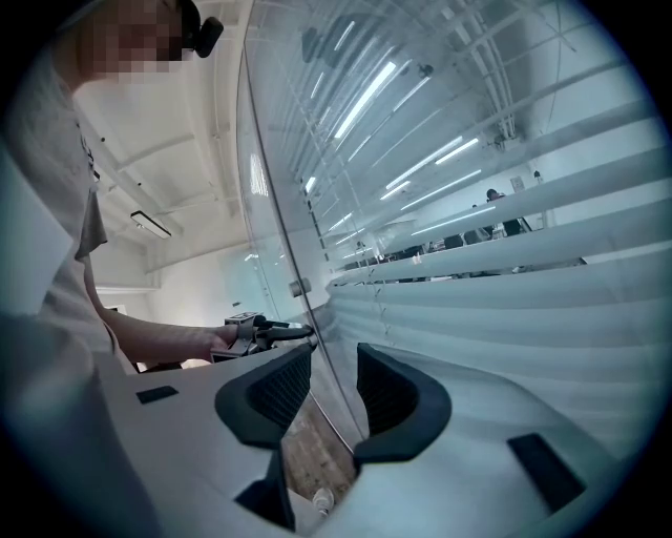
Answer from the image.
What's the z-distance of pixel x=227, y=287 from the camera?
~365.0 cm
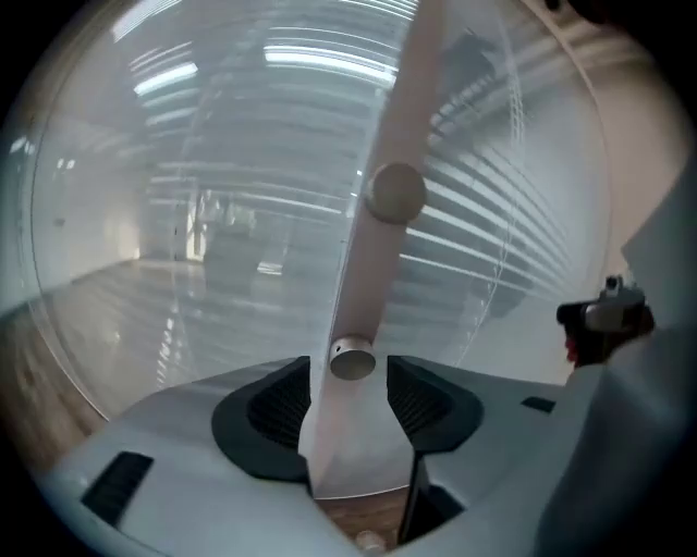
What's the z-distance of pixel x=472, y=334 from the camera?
~19.2 cm
